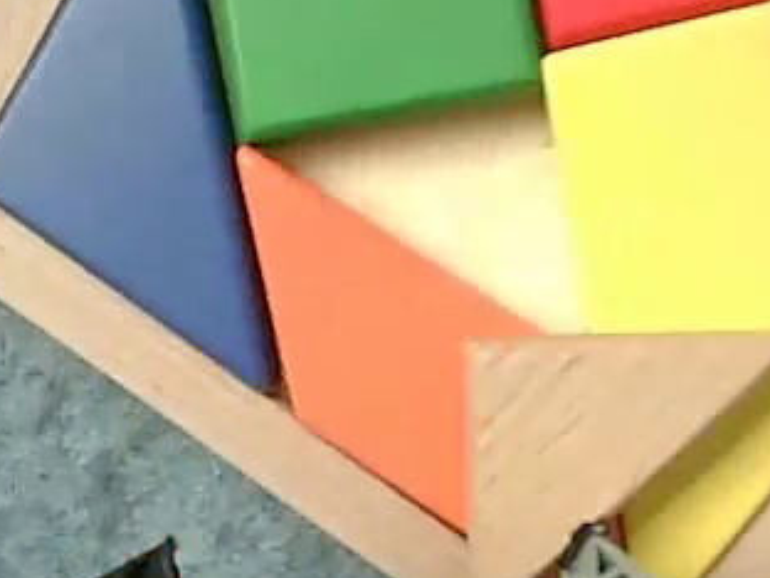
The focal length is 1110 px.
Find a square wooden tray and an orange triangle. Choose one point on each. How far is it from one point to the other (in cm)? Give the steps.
Square wooden tray: at (72, 292), depth ≈ 14.4 cm
Orange triangle: at (381, 329), depth ≈ 13.5 cm
Difference in the image plane ≈ 3.9 cm
Depth difference = 14.4 − 13.5 = 0.9 cm
Straight-line distance = √(difference in the image plane² + depth difference²) = √(3.9² + 0.9²) = 4.0 cm
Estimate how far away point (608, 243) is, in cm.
12.7
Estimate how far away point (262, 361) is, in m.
0.139
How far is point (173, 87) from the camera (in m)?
0.136
